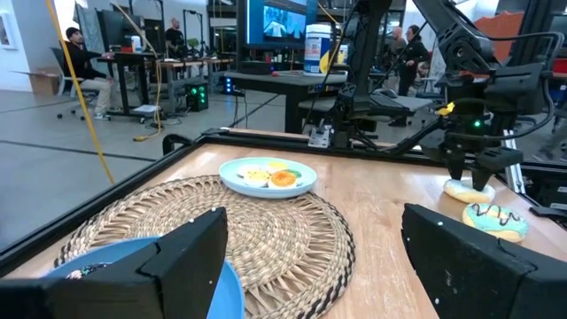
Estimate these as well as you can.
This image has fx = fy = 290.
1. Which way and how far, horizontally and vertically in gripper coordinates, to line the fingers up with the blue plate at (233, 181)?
0.104 meters to the left and 0.150 meters down
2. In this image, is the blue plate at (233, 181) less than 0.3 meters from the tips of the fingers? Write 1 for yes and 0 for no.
0
